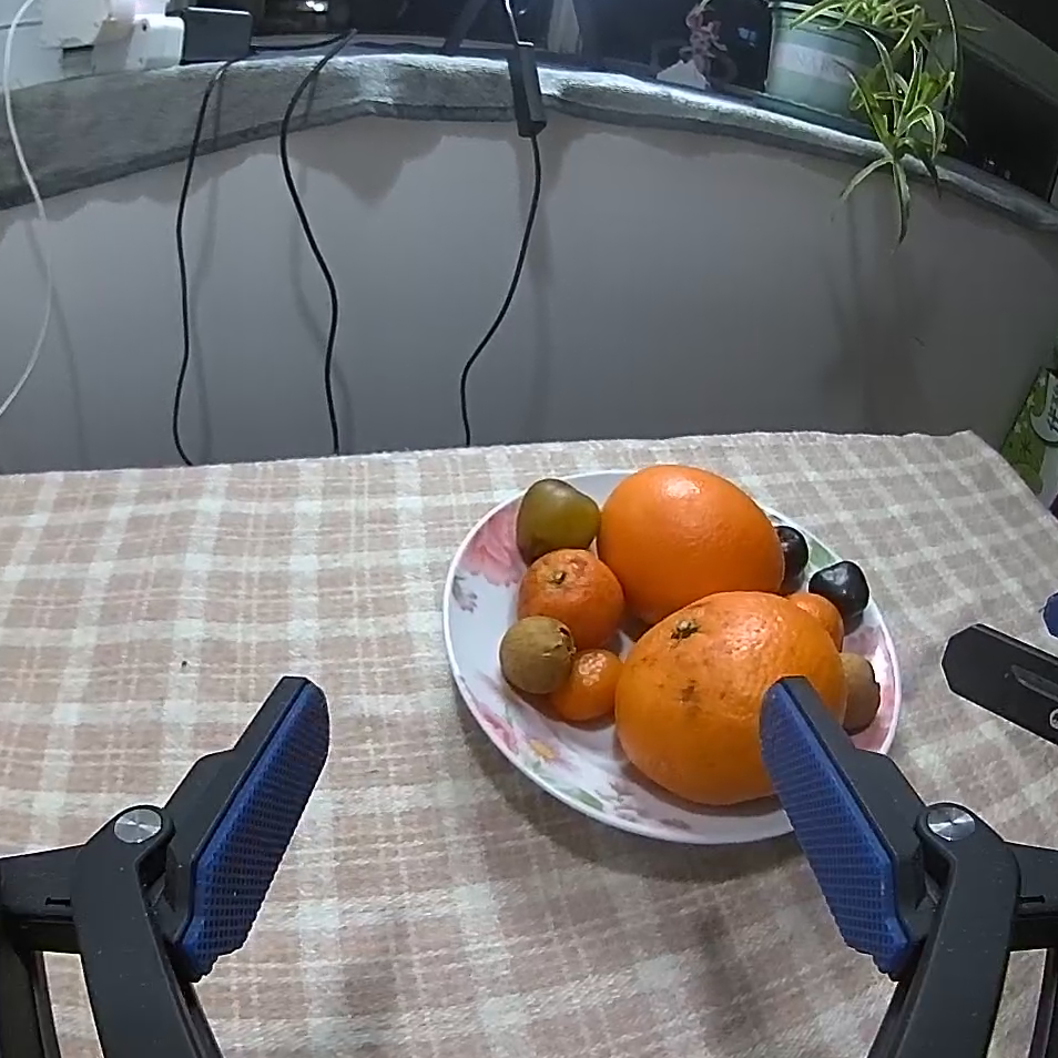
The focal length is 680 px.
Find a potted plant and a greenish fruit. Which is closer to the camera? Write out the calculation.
Potted plant: pixel (845, 32), depth ≈ 46.3 cm
Greenish fruit: pixel (555, 516), depth ≈ 25.9 cm
Depths: 25.9 < 46.3
Closer: greenish fruit
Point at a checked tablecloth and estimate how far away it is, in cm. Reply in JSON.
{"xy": [59, 654], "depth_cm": 22.1}
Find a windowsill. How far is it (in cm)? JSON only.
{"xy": [335, 90], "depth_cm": 36.9}
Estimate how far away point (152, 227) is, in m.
0.397
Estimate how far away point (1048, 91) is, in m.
1.199
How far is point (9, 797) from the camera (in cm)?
16.9
